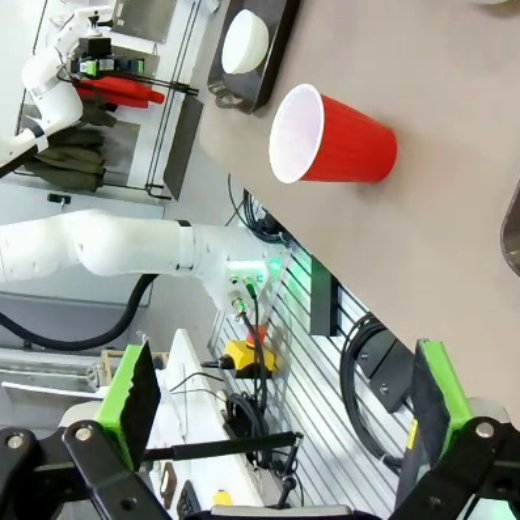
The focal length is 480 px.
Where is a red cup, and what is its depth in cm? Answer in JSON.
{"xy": [325, 140], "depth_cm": 41.8}
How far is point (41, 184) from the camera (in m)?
3.727
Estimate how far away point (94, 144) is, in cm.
368.8
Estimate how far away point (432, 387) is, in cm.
11.0
